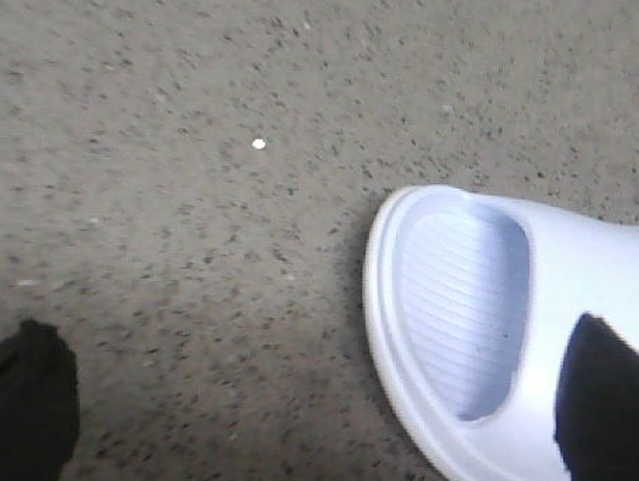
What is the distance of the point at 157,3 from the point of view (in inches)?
10.03

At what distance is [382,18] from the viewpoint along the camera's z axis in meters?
0.290

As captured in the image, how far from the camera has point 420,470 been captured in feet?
0.726

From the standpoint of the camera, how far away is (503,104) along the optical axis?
0.965 ft

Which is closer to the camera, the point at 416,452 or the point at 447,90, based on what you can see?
the point at 416,452

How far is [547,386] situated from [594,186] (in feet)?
0.408

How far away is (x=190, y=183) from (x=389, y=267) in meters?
0.073

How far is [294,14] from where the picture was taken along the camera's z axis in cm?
27.4

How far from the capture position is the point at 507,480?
0.206m

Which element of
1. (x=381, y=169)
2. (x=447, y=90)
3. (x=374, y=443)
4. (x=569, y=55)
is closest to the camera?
(x=374, y=443)

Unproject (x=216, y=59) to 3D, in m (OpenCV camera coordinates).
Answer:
(-0.038, -0.066, 0.254)

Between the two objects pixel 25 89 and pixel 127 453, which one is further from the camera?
pixel 25 89

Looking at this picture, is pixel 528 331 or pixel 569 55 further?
pixel 569 55

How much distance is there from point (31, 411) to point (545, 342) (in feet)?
0.517

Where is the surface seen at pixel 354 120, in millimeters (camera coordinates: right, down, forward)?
(14, -46, 264)

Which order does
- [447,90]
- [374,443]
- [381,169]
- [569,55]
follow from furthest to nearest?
[569,55] > [447,90] > [381,169] > [374,443]

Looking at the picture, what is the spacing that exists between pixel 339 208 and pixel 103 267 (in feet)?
0.273

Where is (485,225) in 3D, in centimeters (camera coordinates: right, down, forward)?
(5.7, -0.5, 23.5)

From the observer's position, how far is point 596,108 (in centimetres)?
31.3

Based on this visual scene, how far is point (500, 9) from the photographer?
31.7 centimetres

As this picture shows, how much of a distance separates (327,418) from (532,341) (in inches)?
2.66

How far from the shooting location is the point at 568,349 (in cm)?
10.3

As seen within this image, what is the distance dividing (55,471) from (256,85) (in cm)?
18.4
